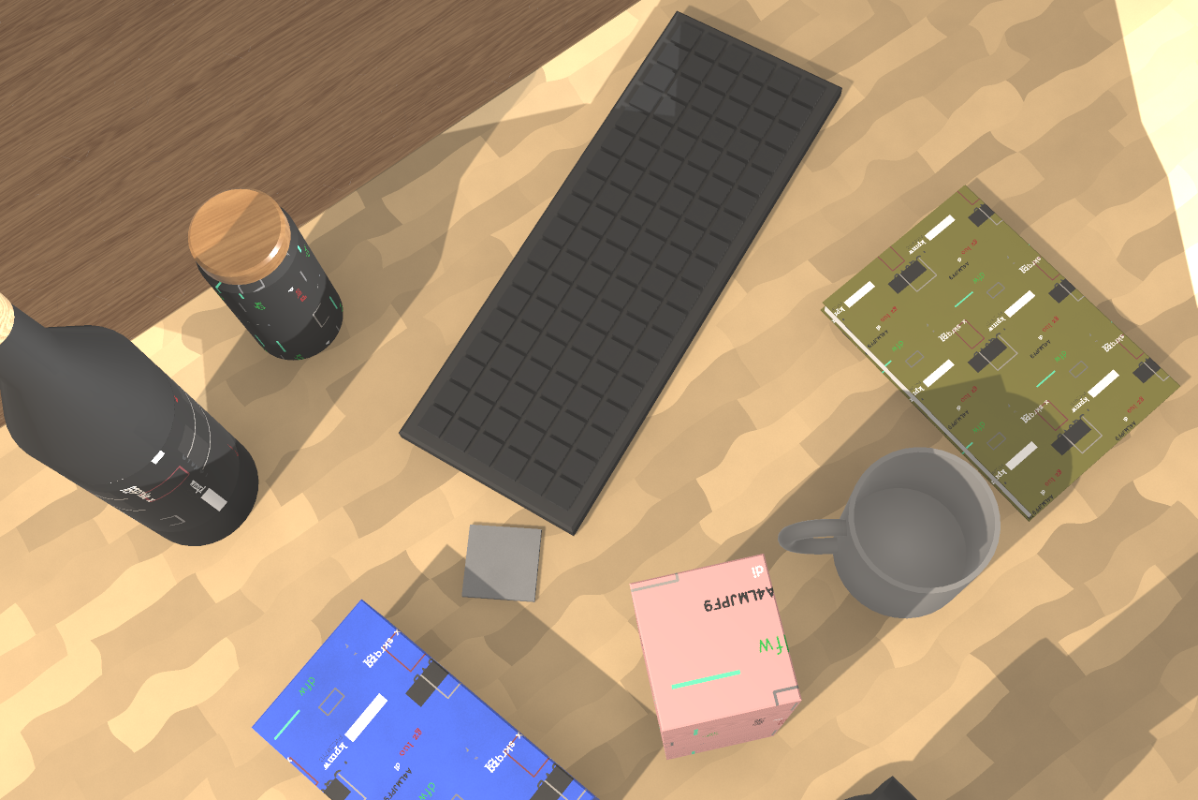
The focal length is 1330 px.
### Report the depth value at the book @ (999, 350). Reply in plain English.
From the lens, the book @ (999, 350) is about 33.1 in away.

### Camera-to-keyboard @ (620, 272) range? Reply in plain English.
The image puts the keyboard @ (620, 272) at a depth of 34.2 in.

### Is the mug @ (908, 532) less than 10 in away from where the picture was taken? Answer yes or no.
no

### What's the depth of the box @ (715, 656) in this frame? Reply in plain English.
The distance between the lens and the box @ (715, 656) is 23.9 in.

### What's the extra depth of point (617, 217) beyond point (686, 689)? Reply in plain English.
The difference in camera distance, point (617, 217) minus point (686, 689), is 11.1 in.

